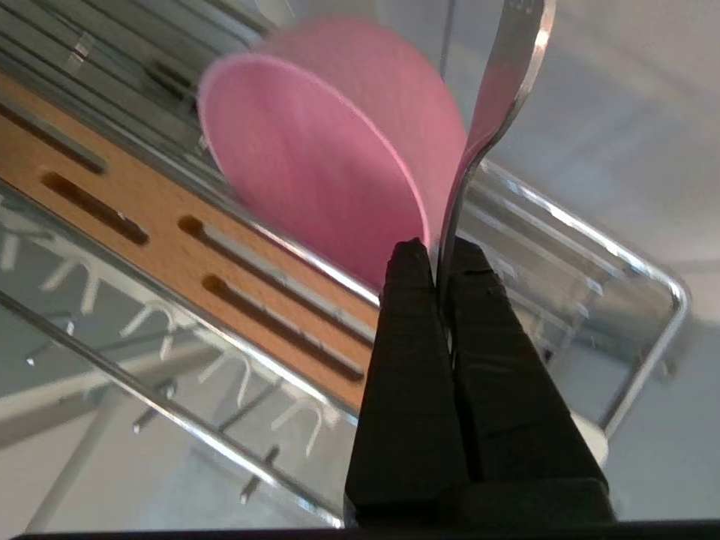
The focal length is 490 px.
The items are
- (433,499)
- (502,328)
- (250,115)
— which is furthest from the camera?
(250,115)

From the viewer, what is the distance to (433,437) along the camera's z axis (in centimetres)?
7.5

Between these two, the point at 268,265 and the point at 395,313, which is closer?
the point at 395,313

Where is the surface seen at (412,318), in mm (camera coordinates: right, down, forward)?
(12, 10, 105)

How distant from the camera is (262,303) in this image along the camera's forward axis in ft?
0.78

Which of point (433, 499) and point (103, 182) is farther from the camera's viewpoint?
point (103, 182)

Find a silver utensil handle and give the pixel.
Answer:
(505, 97)

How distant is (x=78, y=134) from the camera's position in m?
0.26

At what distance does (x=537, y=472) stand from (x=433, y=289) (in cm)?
5.8

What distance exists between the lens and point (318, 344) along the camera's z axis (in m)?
0.23

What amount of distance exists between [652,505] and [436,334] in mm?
313

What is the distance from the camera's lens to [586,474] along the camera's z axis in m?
0.07

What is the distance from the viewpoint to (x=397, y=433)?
0.08 metres

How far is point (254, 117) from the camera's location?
0.24 meters

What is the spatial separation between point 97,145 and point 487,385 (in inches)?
9.57

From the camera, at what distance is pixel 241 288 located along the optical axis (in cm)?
23.9

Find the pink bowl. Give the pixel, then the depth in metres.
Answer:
[333, 150], 0.258 metres

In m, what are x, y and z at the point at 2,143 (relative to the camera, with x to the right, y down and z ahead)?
(-0.182, -0.065, 0.262)

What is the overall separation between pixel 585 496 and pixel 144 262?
23.0 centimetres
